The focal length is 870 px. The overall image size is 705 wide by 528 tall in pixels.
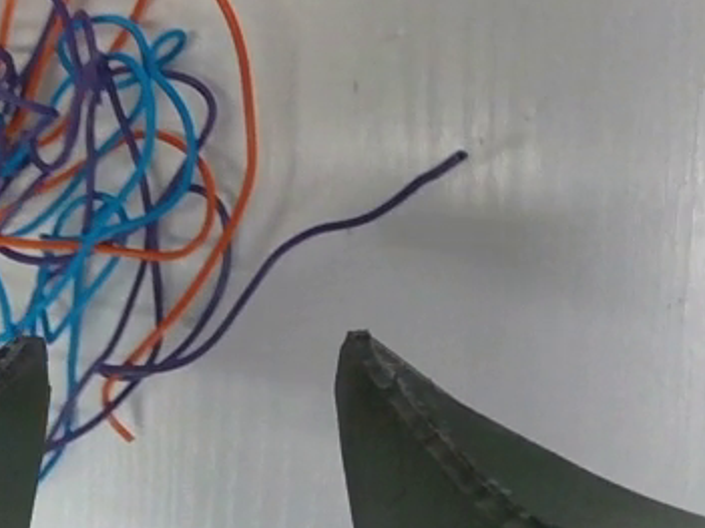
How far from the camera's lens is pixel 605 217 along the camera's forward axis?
0.169 m

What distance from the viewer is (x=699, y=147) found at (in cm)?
16.4

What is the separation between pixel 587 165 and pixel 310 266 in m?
0.057

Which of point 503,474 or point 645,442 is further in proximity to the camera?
point 645,442

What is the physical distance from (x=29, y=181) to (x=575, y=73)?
121 millimetres

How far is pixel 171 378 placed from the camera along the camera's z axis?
19.5 centimetres

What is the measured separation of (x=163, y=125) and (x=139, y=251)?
29 millimetres

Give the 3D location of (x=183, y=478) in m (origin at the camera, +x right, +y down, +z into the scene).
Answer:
(-0.040, 0.049, 0.197)

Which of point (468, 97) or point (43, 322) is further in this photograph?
point (43, 322)

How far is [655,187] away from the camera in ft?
0.547

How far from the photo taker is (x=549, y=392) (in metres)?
0.176

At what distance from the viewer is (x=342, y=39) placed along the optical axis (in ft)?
0.576

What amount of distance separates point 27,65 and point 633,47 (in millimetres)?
128

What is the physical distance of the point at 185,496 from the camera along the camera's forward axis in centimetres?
19.7

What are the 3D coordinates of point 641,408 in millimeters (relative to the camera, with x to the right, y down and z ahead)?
(52, 26, 172)

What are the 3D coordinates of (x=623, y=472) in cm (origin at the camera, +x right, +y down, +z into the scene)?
(4.9, 3.9, 17.5)

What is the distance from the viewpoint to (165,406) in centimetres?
19.6

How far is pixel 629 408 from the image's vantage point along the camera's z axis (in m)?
0.173

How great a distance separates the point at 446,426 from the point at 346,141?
0.088 meters

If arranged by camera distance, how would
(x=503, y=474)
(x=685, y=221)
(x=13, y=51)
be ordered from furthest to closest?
(x=13, y=51), (x=685, y=221), (x=503, y=474)

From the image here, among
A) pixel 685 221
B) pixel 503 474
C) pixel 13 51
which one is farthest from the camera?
pixel 13 51
